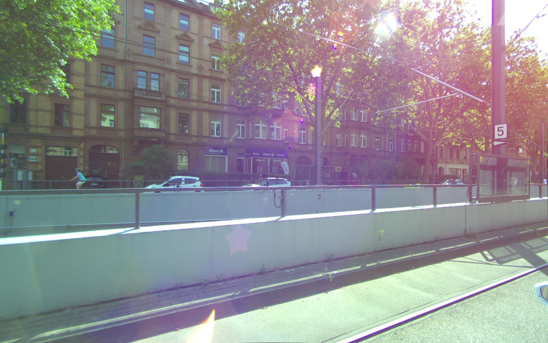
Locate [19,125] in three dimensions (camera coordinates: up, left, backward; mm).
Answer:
(3881, 21568, -23599)

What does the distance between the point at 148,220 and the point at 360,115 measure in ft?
125

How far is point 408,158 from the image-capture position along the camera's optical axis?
135 ft

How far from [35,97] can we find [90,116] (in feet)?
13.5

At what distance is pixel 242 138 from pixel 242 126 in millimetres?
6712

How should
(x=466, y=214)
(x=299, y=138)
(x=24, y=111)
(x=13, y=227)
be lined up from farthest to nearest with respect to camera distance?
(x=299, y=138) > (x=24, y=111) > (x=13, y=227) > (x=466, y=214)

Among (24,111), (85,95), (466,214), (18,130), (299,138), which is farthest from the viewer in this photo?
(299,138)

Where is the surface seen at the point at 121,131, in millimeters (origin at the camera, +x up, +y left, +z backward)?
(3914, 15121, -27412)

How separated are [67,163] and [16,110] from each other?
5.52 m

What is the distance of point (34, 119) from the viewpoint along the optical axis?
2412 cm

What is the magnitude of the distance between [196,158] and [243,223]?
806 inches

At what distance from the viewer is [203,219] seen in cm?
1144

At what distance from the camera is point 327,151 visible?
40934mm

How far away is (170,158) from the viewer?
26.3 meters

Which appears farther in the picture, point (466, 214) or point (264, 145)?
point (264, 145)

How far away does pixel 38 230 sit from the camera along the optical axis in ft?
29.0

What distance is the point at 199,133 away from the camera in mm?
31290

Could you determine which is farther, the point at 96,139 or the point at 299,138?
the point at 299,138

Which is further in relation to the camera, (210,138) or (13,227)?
(210,138)

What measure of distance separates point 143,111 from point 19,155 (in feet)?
42.8

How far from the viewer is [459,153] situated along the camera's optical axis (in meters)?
59.0

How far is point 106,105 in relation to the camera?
96.5 feet

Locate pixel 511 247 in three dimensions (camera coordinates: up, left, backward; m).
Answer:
(-1.50, -5.01, -5.98)
